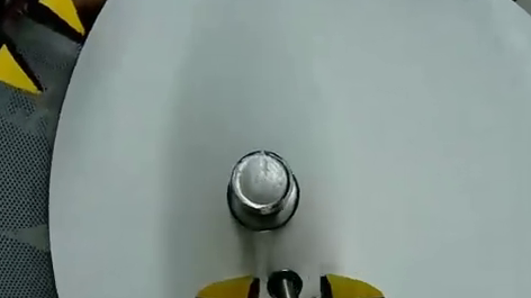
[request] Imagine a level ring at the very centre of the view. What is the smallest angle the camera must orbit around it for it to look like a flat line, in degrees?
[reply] 75
